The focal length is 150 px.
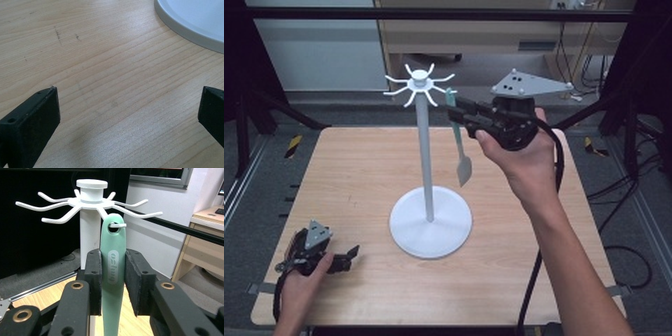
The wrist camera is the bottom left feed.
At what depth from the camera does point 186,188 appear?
1260 mm

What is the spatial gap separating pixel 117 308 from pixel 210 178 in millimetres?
1458

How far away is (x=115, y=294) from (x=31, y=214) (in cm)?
132.8

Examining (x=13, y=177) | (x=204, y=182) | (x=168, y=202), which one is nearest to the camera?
(x=13, y=177)

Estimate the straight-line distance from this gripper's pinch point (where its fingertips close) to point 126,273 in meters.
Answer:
0.016

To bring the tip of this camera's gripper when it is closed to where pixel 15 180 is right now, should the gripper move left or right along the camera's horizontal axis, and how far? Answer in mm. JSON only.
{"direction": "left", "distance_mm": 684}

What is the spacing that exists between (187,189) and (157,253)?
25.92 inches

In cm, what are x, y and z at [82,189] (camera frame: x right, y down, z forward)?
(-2.2, -4.8, 11.4)

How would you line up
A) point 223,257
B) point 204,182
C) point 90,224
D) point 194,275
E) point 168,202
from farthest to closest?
point 194,275 → point 168,202 → point 223,257 → point 204,182 → point 90,224

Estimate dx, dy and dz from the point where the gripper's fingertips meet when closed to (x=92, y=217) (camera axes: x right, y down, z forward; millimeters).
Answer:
(-16, -35, 12)

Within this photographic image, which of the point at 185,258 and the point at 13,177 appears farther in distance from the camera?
the point at 185,258

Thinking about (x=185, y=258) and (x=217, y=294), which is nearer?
(x=185, y=258)

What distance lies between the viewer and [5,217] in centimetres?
107.6

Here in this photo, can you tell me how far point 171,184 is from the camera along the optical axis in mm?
1328

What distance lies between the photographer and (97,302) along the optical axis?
0.079m

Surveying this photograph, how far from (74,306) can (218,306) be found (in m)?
1.813

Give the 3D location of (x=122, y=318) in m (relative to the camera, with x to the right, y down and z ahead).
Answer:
(0.035, 0.224, 0.514)

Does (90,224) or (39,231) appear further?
(39,231)

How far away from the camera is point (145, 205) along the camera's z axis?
1581 millimetres

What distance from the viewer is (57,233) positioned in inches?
57.78

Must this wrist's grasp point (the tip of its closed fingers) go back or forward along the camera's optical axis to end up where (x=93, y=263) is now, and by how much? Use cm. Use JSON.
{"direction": "back", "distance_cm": 2.8}

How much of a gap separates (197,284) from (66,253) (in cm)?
148.5

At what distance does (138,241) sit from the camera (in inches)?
70.07

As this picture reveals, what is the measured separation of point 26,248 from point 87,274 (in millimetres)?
1442

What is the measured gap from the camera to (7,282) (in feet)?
4.519

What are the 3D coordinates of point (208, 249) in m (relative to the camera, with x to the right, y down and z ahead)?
(0.800, -0.021, 1.332)

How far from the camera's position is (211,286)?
1.739 m
